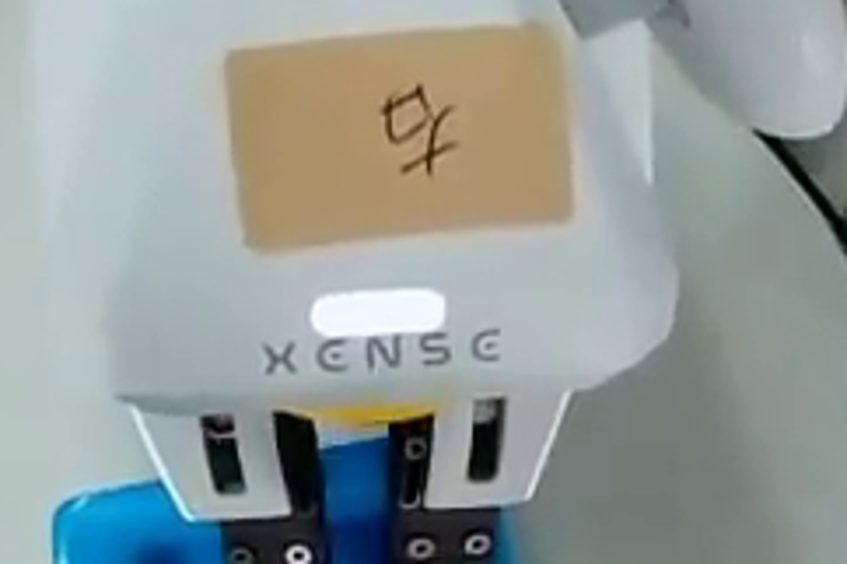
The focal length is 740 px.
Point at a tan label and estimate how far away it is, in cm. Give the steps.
Position in the image: (421, 131)
Edge pixels: (232, 152), (569, 118)
Span in the image = sqrt((569 - 232)**2 + (152 - 118)**2) = 339 px
Actual span ~ 2.5 cm
Depth = focal length * actual span / span in the image = 740 * 2.5 / 339 = 5.5 cm
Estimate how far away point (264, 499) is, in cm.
14.7
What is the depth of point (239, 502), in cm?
14.7
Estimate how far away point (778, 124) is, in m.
0.06
